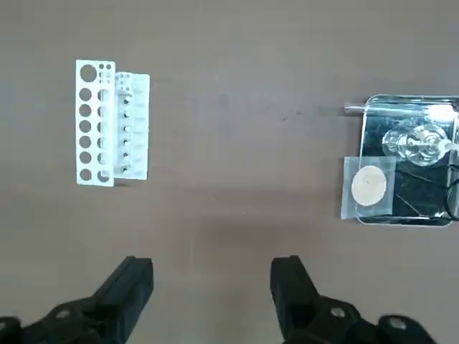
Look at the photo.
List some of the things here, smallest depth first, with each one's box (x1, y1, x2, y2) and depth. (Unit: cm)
1. white plastic test tube rack: [75, 60, 150, 186]; 48.9 cm
2. clear plastic bag: [341, 156, 397, 219]; 55.9 cm
3. white round disc: [351, 166, 387, 206]; 56.0 cm
4. clear tray: [358, 95, 459, 226]; 57.9 cm

